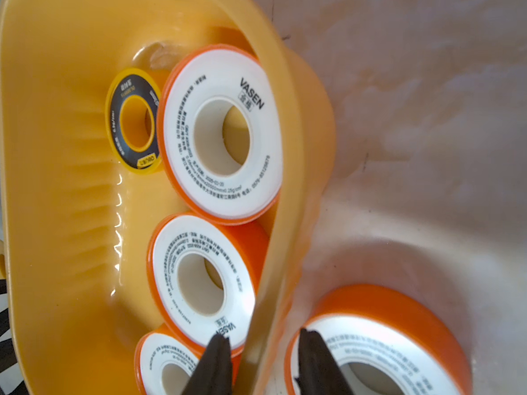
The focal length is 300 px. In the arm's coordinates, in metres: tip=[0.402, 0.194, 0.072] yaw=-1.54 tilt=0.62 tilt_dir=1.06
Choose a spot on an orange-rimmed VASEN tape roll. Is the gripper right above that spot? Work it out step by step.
Orange-rimmed VASEN tape roll: pixel (196, 274)
Where the gripper would land: (267, 350)
Offset right in the picture: about -0.071 m
Offset up in the picture: about -0.010 m (as if seen from straight overhead; perspective puts the point's pixel above the landing spot)
Picture right, in the arm's axes = (cos(yaw), sin(yaw)) = (cos(-1.54), sin(-1.54)) = (0.031, -1.000)
Picture up, in the arm's axes = (-sin(yaw), cos(yaw)) = (1.000, 0.031)
Move = offset right * picture right + offset up * picture up = -0.071 * (0.031, -1.000) + (-0.010) * (1.000, 0.031) = (-0.012, 0.071) m
Goal = tip + move = (0.402, 0.194) + (-0.012, 0.071) = (0.390, 0.265) m
Length of the move = sqrt((-0.012)^2 + 0.071^2) = 0.072 m
Lined up (within 0.02 m)? 0.072 >= 0.02, so no
